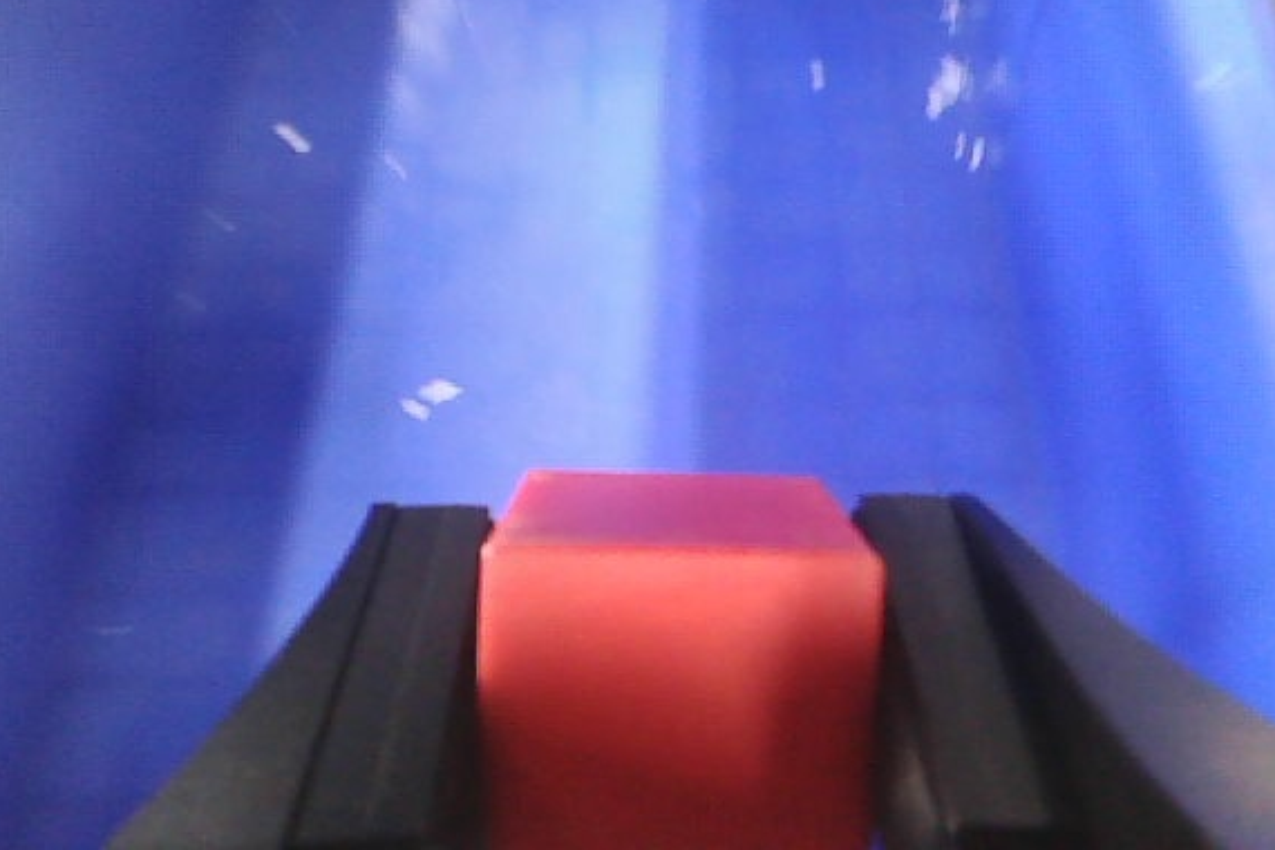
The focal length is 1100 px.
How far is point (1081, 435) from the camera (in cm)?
32.7
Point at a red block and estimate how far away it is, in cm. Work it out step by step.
Location: (678, 627)
Edges: (479, 660), (877, 660)
Apparent size = 877 - 479 = 398 px
Physical size ≈ 3.3 cm
Distance = focal length × physical size / apparent size = 1100 × 3.3 / 398 = 9.1 cm
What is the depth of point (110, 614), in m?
0.363
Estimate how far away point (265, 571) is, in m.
0.366
